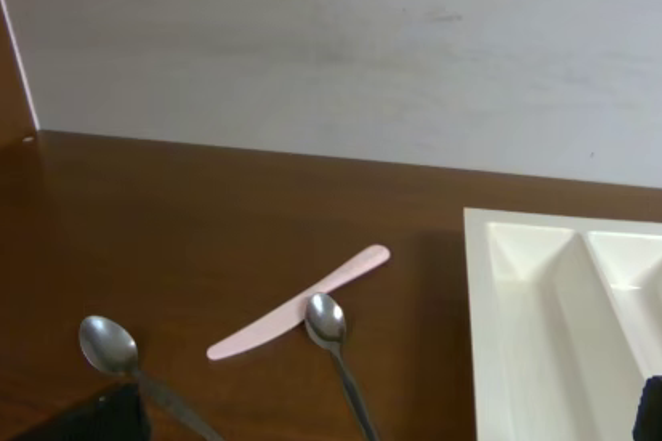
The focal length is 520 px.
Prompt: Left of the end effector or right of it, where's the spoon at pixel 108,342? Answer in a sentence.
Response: The side of the gripper that the spoon at pixel 108,342 is on is the left.

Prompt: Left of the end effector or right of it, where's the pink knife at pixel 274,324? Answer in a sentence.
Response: The side of the gripper that the pink knife at pixel 274,324 is on is the left.

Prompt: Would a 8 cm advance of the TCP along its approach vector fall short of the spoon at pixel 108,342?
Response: yes

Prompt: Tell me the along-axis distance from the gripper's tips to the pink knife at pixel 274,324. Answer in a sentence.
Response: Along the gripper's pointing direction, the pink knife at pixel 274,324 lies ahead of the fingertips by 0.225 m.

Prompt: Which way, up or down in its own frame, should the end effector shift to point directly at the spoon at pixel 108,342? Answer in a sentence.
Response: To aim directly at the spoon at pixel 108,342, the end effector must shift, in its own frame, down.

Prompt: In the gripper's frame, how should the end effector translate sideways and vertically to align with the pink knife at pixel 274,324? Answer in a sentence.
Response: Aligning the claw with the pink knife at pixel 274,324 in the gripper's frame takes 0.085 m to the left and 0.151 m down.

